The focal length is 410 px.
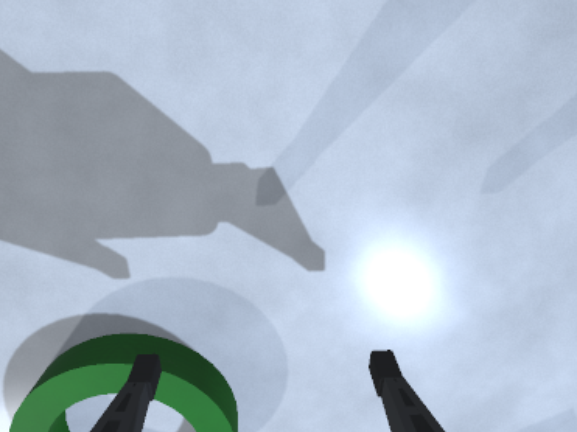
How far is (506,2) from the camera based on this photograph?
170 mm

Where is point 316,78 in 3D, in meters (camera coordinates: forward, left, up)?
(0.171, -0.011, 0.055)

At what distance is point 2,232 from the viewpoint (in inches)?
6.97

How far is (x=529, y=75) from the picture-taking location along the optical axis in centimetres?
17.9

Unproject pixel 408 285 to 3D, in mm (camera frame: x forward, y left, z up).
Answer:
(203, -59, -35)

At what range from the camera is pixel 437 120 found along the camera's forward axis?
0.594 ft

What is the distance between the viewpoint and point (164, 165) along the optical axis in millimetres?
175

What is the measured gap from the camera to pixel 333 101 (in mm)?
175

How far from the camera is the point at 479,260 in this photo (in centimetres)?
20.3

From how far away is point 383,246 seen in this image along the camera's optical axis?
196 millimetres

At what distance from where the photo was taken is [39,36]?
0.516 ft
